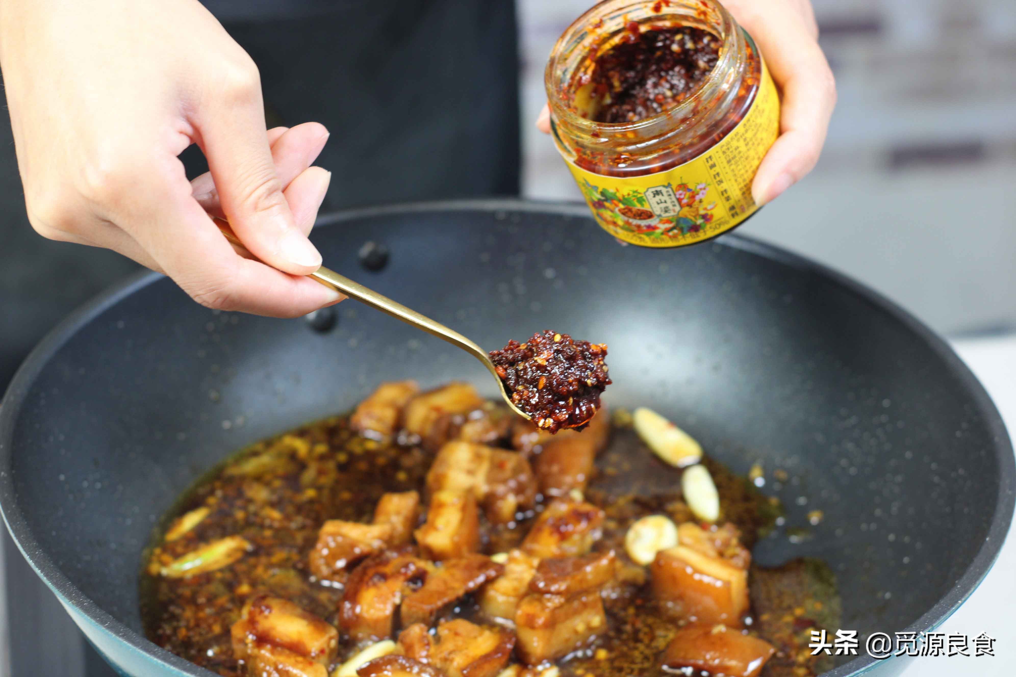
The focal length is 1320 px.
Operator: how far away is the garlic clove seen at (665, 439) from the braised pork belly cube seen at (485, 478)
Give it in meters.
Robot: 0.077m
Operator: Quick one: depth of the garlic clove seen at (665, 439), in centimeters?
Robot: 51.4cm
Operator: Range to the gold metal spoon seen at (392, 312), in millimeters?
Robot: 388mm
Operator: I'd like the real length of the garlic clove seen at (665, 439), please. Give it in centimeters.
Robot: 3.1cm
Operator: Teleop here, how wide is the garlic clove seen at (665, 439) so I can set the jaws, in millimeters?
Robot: 13mm
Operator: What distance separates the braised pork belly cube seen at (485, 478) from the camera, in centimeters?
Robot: 48.3cm
